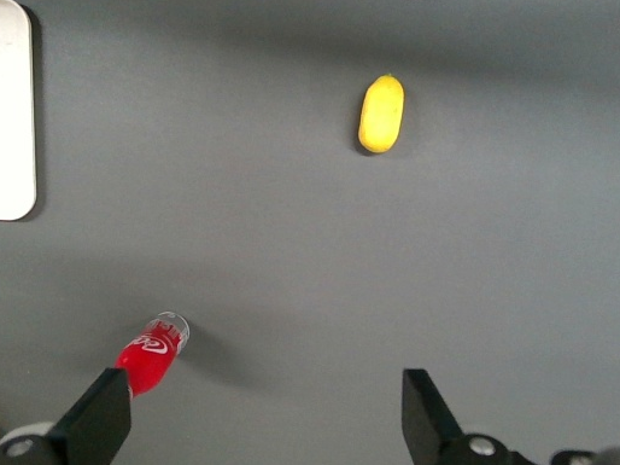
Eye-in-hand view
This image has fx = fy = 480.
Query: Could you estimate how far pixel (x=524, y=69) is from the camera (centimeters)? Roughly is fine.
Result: around 56 centimeters
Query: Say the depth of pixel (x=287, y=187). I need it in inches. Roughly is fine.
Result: around 23 inches
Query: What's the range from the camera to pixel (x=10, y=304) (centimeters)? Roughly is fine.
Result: around 59 centimeters
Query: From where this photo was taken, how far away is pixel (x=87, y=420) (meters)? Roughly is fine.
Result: around 0.12 meters
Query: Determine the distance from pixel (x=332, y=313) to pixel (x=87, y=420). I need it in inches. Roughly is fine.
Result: around 20 inches
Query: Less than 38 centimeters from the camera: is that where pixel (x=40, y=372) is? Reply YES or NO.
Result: NO
